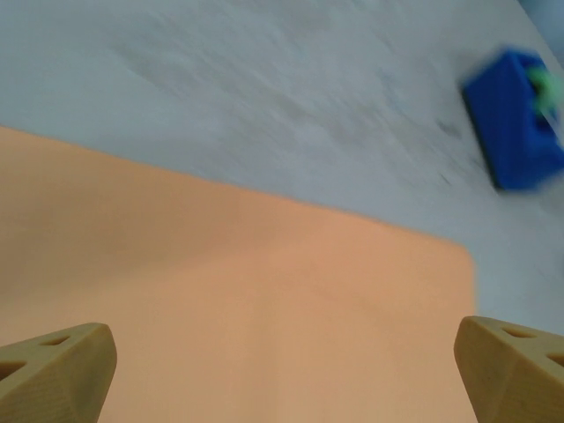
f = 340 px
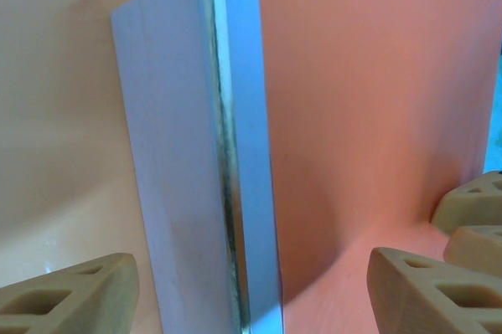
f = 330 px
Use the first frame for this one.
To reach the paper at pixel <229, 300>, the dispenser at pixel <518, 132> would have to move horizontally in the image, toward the left.
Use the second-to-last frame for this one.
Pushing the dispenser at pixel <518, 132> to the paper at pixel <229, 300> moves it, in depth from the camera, closer
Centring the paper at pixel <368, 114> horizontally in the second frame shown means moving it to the left.
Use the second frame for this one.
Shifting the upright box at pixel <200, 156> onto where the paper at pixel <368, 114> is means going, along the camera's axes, 4.7 centimeters to the right, 1.2 centimeters up and 2.6 centimeters forward.
